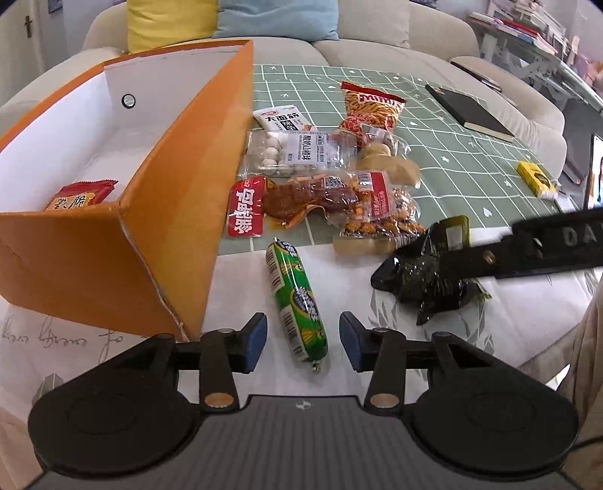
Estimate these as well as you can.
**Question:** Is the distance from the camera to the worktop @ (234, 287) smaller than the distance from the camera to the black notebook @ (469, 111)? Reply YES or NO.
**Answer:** YES.

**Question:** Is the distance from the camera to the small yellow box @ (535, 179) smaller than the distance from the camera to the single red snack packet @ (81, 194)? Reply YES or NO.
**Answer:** NO.

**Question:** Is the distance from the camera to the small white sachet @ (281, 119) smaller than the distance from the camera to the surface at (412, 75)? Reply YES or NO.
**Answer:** YES.

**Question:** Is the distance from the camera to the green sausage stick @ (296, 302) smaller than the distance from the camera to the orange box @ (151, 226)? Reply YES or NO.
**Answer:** NO.

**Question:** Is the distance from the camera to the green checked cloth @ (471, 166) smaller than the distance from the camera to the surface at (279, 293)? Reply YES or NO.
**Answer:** NO.

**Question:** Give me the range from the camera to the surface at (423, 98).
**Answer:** ~47.7 centimetres.

